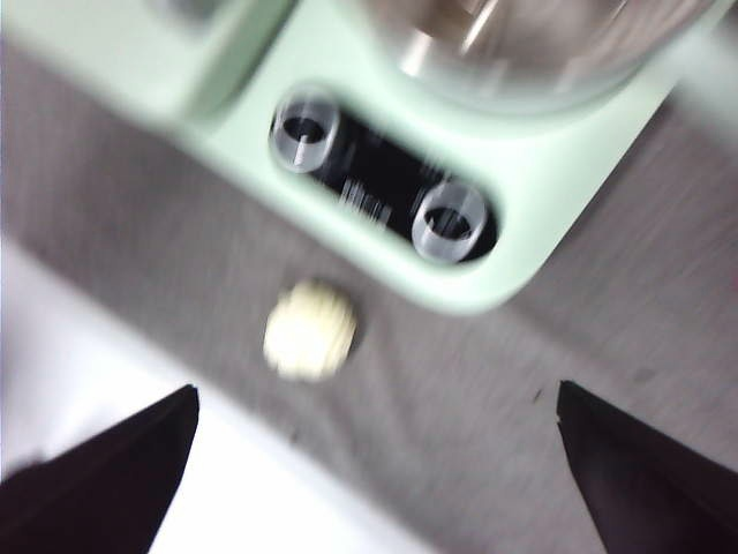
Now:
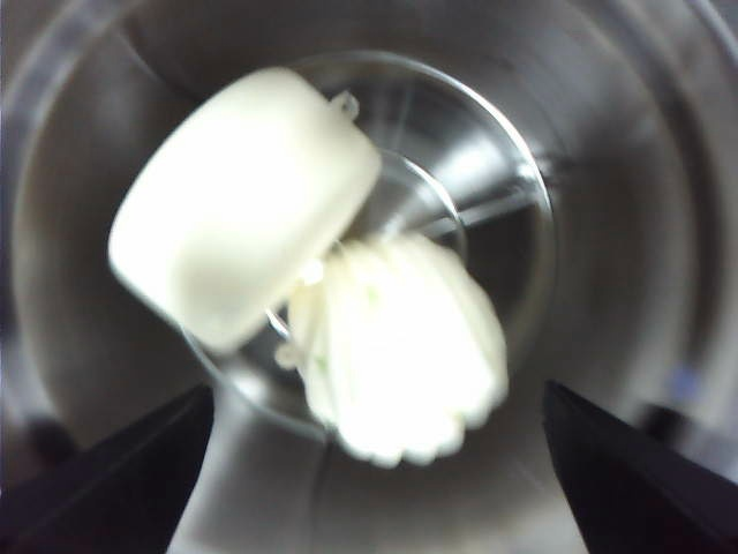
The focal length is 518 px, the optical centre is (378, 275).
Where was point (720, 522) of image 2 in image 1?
on the gripper
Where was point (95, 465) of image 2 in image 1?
on the gripper
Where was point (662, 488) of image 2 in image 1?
on the gripper
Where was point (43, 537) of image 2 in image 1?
on the gripper
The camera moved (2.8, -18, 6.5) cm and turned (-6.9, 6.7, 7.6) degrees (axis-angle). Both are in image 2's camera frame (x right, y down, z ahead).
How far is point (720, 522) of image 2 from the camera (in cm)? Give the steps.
In image 1: it moves with the camera, so can't triangulate
Depth ≈ 6.9 cm
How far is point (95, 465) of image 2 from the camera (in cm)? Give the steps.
In image 1: it moves with the camera, so can't triangulate
Depth ≈ 8.8 cm
